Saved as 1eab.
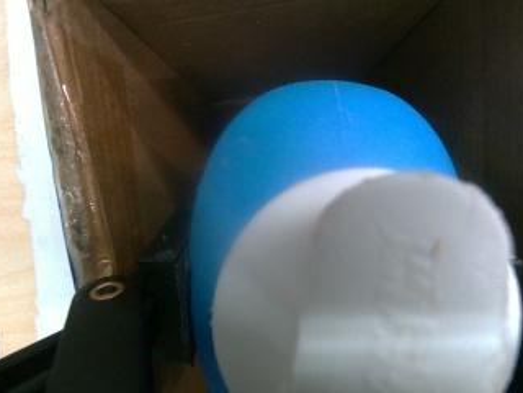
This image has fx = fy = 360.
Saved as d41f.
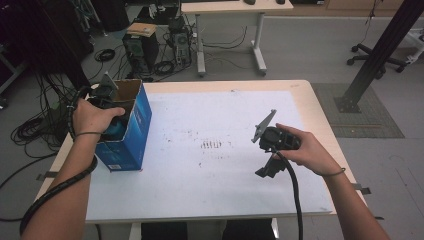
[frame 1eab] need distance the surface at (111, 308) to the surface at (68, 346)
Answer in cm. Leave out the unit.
1.1

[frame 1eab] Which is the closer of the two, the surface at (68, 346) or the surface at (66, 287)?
surface at (68, 346)

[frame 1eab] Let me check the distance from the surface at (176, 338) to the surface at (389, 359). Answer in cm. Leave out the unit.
4.9

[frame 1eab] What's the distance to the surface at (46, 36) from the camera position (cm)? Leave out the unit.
7.4

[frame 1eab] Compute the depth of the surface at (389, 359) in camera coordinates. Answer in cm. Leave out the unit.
5.4

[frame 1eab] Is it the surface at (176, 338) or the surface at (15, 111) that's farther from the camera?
surface at (15, 111)

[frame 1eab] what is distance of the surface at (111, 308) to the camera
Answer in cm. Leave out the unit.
7.2

